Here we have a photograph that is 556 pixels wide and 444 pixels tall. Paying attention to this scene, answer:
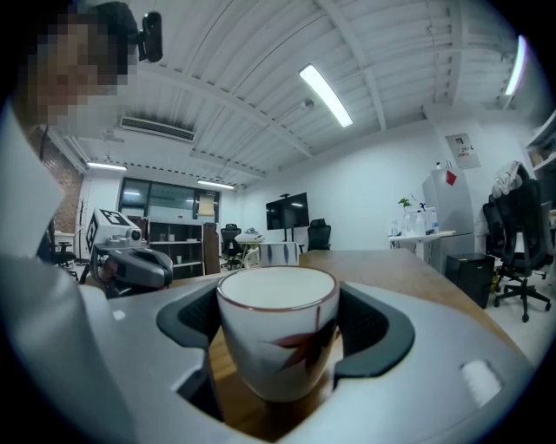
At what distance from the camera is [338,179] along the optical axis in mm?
2666

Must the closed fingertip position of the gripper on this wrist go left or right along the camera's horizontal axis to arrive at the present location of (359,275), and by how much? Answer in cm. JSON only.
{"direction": "right", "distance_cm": 23.5}

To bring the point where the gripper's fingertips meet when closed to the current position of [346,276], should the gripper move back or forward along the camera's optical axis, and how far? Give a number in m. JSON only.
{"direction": "forward", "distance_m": 0.235}

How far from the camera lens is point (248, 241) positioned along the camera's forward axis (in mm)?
2927

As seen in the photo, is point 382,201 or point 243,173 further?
point 243,173

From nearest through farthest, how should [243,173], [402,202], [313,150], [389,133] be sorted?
[402,202]
[389,133]
[313,150]
[243,173]

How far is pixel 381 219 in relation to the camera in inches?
80.09

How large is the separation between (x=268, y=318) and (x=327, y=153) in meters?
3.437

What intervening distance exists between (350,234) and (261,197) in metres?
3.041

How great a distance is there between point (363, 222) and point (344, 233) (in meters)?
0.439

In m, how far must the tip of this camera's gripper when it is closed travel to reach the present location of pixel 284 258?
0.118

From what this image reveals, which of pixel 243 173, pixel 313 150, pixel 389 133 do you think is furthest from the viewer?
pixel 243 173

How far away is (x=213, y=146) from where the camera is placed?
279.8 centimetres

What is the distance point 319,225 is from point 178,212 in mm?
4573

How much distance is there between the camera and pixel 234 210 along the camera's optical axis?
16.141ft

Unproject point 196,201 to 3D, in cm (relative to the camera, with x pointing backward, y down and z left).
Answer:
(-421.6, -59.9, 306.0)

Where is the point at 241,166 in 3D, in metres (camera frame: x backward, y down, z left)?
(-3.777, -1.583, 1.248)

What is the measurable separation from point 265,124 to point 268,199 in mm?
2344

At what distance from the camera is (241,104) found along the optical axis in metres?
1.649

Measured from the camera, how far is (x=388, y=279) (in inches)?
10.15

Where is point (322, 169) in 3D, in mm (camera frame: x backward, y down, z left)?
(-2943, -1166, -983)

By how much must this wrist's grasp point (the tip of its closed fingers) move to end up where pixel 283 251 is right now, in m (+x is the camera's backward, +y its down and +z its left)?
(-0.117, 0.006, -0.011)

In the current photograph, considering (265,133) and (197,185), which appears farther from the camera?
(197,185)

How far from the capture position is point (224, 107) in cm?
174.0

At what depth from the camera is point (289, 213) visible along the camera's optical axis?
10.076 feet

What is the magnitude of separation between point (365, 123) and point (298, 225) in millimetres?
2662
